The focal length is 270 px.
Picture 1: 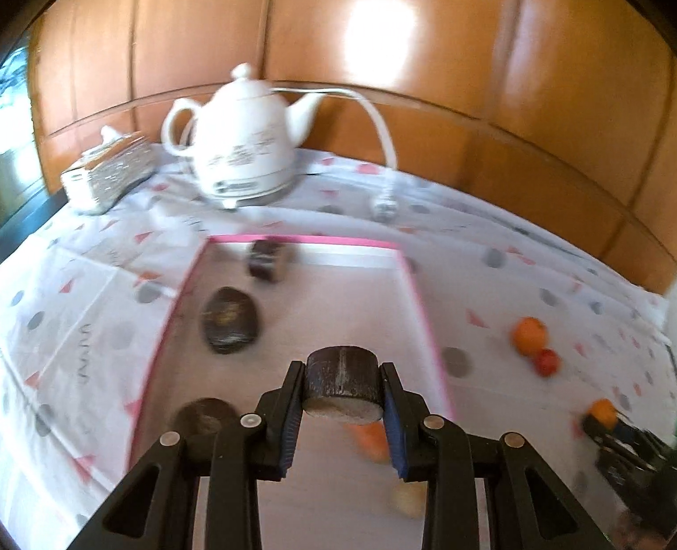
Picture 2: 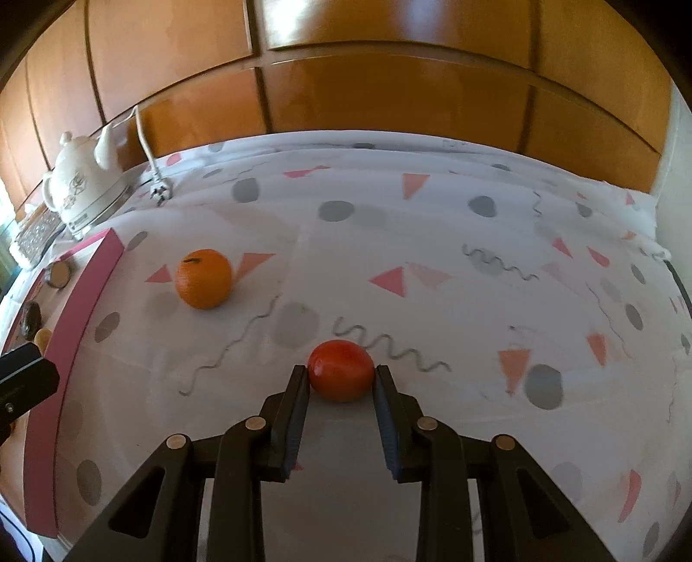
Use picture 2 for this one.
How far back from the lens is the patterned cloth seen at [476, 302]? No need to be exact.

156 millimetres

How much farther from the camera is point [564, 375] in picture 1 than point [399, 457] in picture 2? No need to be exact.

137 millimetres

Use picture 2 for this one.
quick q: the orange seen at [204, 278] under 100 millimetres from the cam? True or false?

False

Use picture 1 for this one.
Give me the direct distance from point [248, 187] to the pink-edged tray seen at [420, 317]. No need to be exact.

268 millimetres

